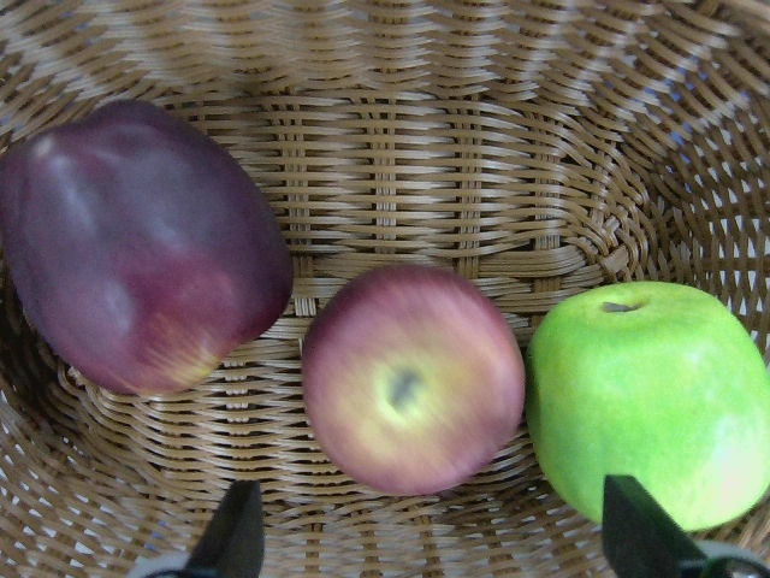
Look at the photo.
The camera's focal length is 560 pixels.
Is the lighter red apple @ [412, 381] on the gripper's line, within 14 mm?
nope

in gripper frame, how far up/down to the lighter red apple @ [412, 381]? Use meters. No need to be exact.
0.03 m up

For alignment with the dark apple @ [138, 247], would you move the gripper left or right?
left

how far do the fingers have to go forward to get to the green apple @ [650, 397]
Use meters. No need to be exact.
~0.01 m

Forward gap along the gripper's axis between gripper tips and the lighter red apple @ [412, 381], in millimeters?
~6 mm

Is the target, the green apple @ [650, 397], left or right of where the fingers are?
right

